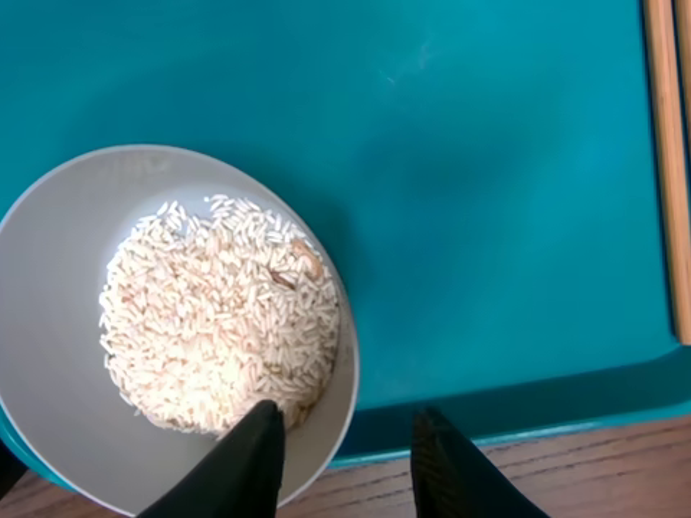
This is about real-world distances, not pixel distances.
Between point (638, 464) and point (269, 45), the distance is 209 mm.
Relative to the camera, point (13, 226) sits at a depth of 138 mm.
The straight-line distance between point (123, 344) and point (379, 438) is 105 mm.
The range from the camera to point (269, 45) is 165 mm.
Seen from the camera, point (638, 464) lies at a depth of 177 mm.
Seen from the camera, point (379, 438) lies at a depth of 175 mm.
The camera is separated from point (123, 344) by 181 mm.
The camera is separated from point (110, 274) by 180 mm.
